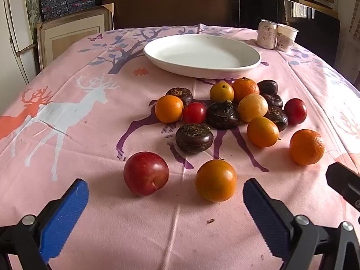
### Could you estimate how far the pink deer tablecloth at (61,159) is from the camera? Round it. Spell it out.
eight inches

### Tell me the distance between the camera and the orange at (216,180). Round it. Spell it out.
six inches

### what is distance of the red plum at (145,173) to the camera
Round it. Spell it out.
six inches

